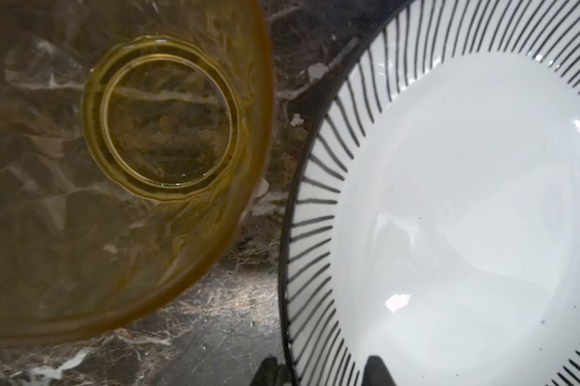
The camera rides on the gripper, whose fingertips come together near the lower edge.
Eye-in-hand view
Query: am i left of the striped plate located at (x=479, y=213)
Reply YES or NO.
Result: YES
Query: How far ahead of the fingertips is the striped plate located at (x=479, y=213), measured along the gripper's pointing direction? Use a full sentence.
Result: Along the gripper's pointing direction, the striped plate located at (x=479, y=213) lies ahead of the fingertips by 6.2 cm.
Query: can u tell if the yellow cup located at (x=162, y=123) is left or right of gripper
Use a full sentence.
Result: Relative to my fingers, the yellow cup located at (x=162, y=123) is on my left.
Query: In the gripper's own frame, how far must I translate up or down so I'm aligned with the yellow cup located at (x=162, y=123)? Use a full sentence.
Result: In the gripper frame, the vertical correction needed to align with the yellow cup located at (x=162, y=123) is 5.7 cm up.
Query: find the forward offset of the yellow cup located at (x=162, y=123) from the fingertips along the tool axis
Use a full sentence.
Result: In the gripper's forward direction, the gap from the tips to the yellow cup located at (x=162, y=123) measures 7.2 cm.
